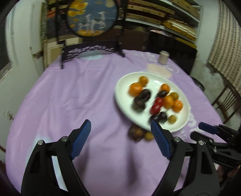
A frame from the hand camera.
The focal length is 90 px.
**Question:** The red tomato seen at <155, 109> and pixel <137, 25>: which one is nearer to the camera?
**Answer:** the red tomato seen at <155, 109>

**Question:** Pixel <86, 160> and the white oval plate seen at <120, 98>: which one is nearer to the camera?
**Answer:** pixel <86, 160>

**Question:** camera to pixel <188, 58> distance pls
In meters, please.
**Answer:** 1.158 m

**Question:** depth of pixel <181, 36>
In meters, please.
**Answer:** 1.013 m

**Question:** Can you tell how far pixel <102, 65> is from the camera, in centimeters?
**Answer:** 44.0 cm

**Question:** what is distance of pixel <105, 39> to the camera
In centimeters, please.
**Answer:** 104.5 cm

